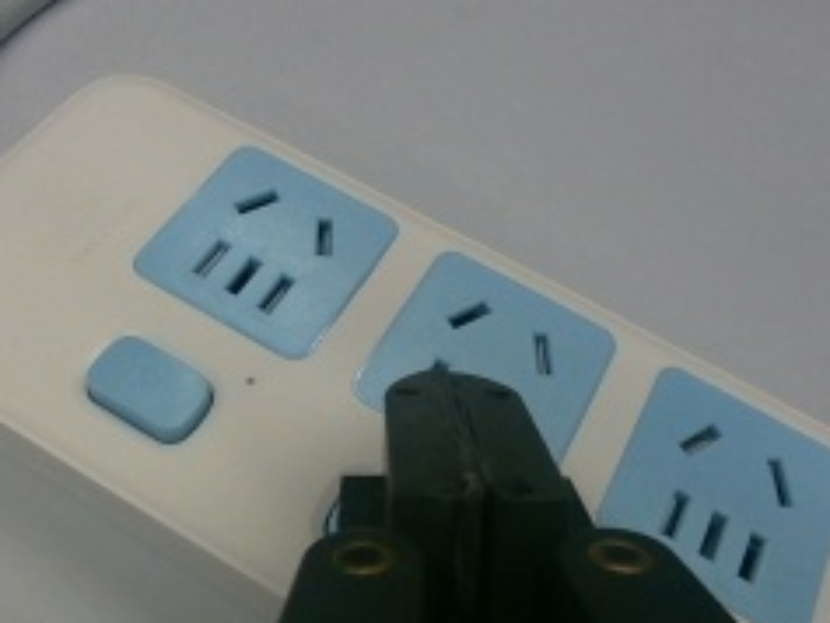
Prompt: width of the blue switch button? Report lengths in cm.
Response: 1.2

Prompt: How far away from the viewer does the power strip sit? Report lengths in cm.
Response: 12.2

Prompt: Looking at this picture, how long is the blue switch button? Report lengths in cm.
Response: 1.8

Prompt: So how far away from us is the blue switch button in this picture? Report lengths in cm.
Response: 11.3

